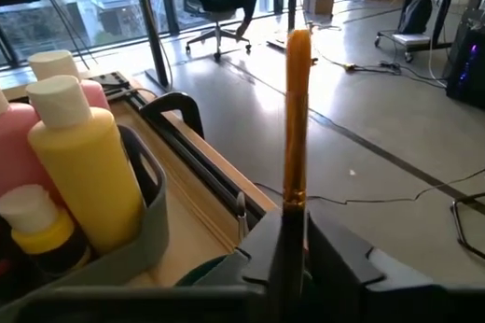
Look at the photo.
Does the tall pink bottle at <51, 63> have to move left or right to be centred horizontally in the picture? right
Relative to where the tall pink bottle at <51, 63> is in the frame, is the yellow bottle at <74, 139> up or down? down
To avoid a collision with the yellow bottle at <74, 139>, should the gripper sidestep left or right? right
